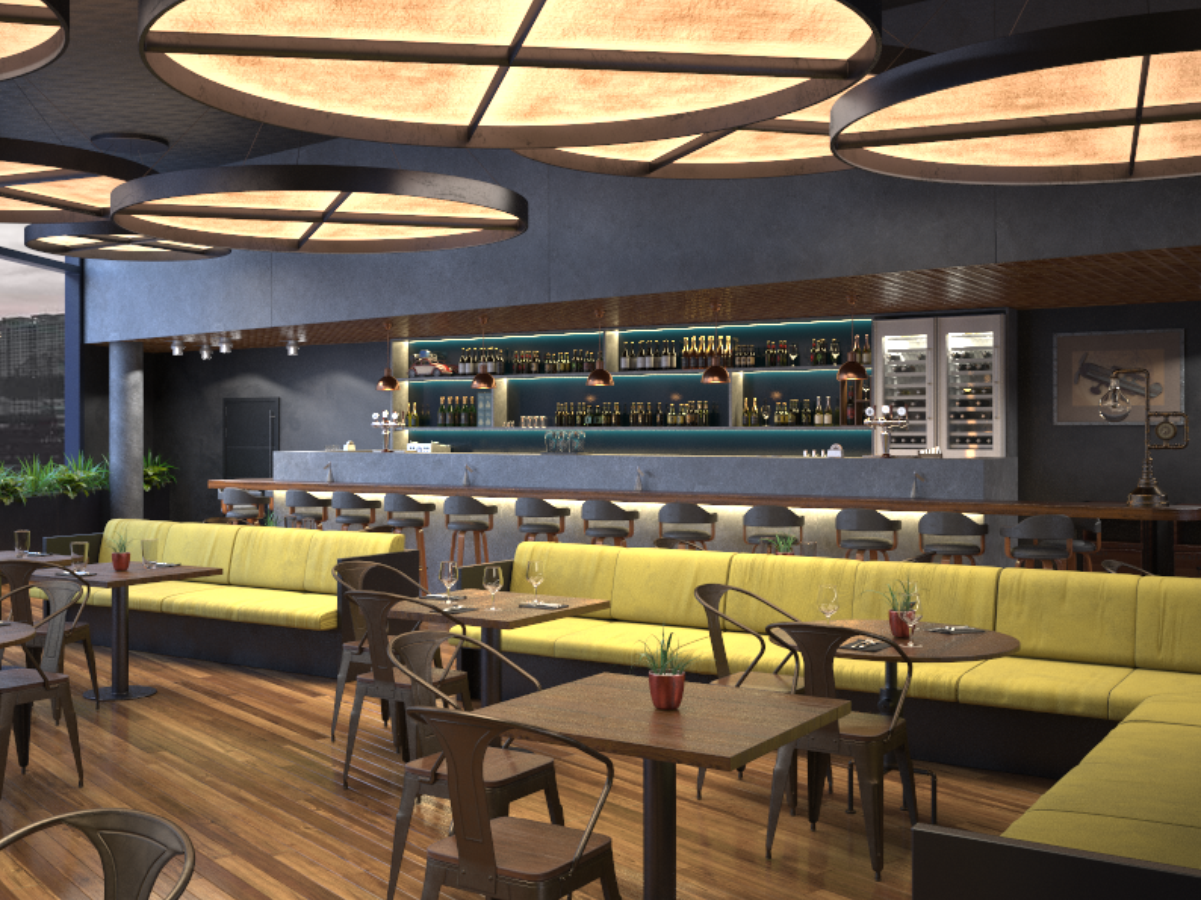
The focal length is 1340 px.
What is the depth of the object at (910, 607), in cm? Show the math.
Opposite edges: (908, 581), (912, 633)
True size ≈ 22.8 cm
Size in the image = sqrt((912 - 908)^2 + (633 - 581)^2) = 52 px
Depth = focal length * true size / size in the image = 1340 * 22.8 / 52 = 587.5 cm
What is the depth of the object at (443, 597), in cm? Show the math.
Opposite edges: (427, 600), (467, 596)
True size ≈ 20.5 cm
Size in the image = sqrt((467 - 427)^2 + (600 - 596)^2) = 40 px
Depth = focal length * true size / size in the image = 1340 * 20.5 / 40 = 686.8 cm
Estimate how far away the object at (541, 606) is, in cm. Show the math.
Opposite edges: (518, 603), (567, 608)
True size ≈ 24.1 cm
Size in the image = sqrt((567 - 518)^2 + (608 - 603)^2) = 49 px
Depth = focal length * true size / size in the image = 1340 * 24.1 / 49 = 659.1 cm
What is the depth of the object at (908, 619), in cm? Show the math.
Opposite edges: (911, 586), (911, 646)
True size ≈ 23.8 cm
Size in the image = 646 - 586 = 60 px
Depth = focal length * true size / size in the image = 1340 * 23.8 / 60 = 531.5 cm
